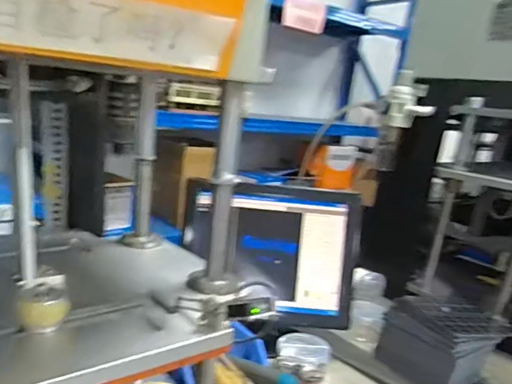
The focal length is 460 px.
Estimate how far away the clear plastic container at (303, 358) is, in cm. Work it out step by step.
Endpoints: (275, 357), (331, 357)
Physical span ≈ 10.7 cm
Apparent span = 331 - 275 = 56 px
Depth = focal length · physical span / apparent span = 460 · 10.7 / 56 = 87.9 cm
